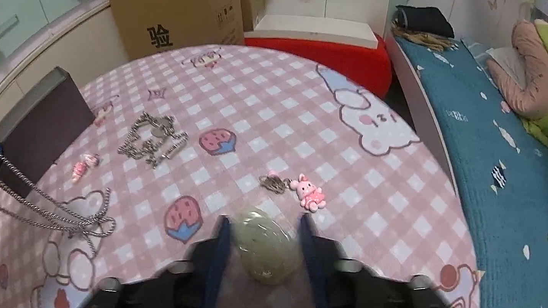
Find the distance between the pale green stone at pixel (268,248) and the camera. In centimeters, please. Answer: 11.5
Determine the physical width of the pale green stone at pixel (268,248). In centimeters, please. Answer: 2.9
